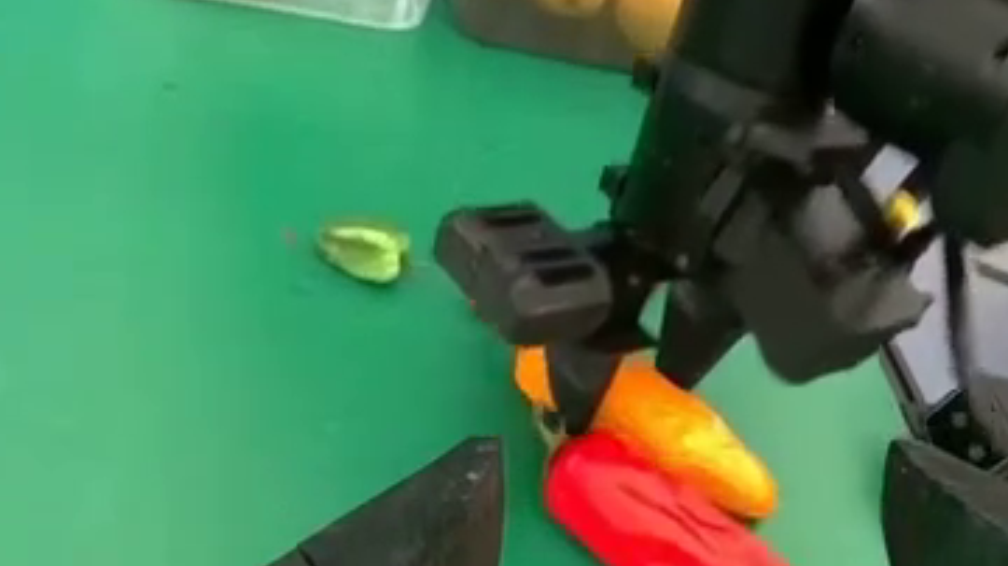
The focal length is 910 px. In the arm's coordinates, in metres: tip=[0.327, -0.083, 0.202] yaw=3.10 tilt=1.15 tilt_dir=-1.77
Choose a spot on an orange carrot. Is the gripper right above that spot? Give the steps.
Orange carrot: pixel (656, 418)
Spot straight below the gripper: below the picture
Offset right in the picture ≈ 0.067 m
Offset up in the picture ≈ 0.158 m
Picture right, in the arm's axes = (cos(yaw), sin(yaw)) = (cos(3.10), sin(3.10)) = (-0.999, 0.042)
Picture up, in the arm's axes = (-sin(yaw), cos(yaw)) = (-0.042, -0.999)
Move = offset right * picture right + offset up * picture up = 0.067 * (-0.999, 0.042) + 0.158 * (-0.042, -0.999) = (-0.074, -0.155) m
New position = tip + move = (0.327, -0.083) + (-0.074, -0.155) = (0.253, -0.238) m
Length of the move = sqrt((-0.074)^2 + (-0.155)^2) = 0.172 m
Lined up (within 0.02 m)? 0.172 >= 0.02, so no
